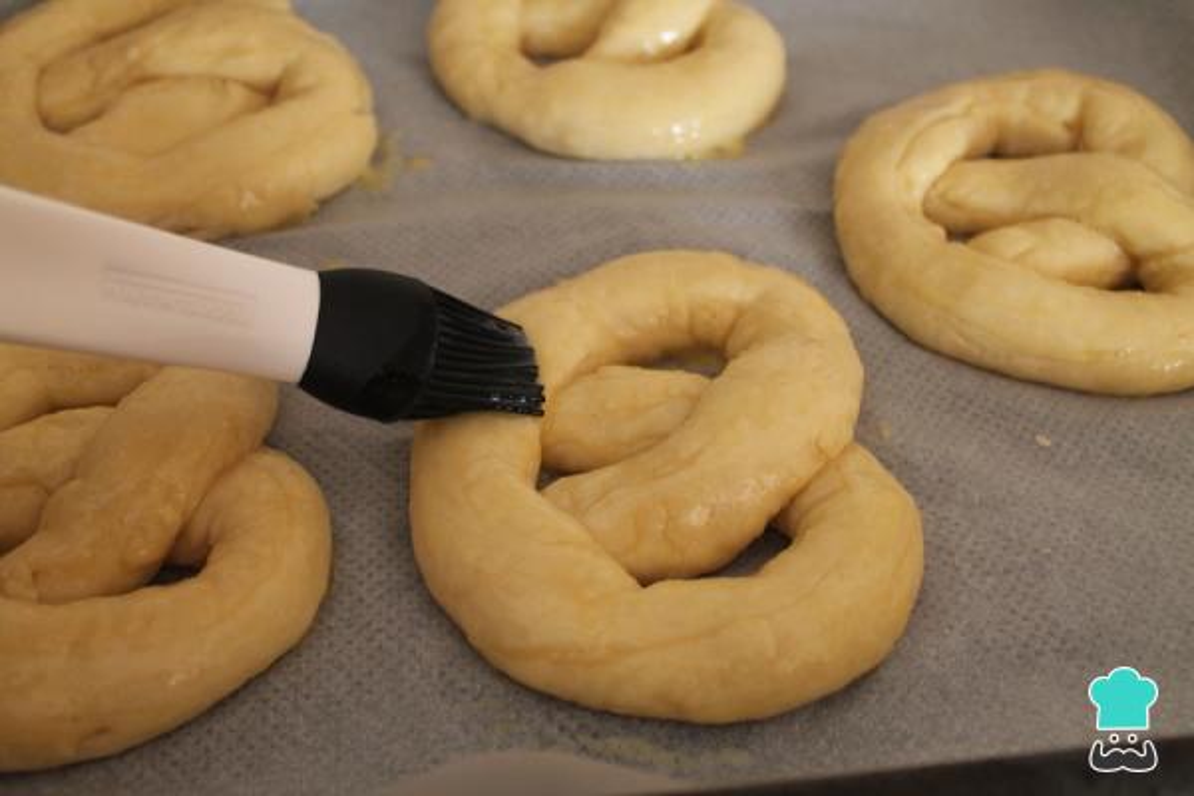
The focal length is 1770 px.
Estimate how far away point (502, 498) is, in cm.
40.4
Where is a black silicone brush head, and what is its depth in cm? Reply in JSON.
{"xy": [414, 353], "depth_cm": 39.2}
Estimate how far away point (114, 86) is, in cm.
53.9
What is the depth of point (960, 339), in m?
0.467
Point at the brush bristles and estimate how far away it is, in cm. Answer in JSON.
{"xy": [478, 365], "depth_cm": 41.2}
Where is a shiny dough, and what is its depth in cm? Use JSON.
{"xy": [673, 502], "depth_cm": 40.2}
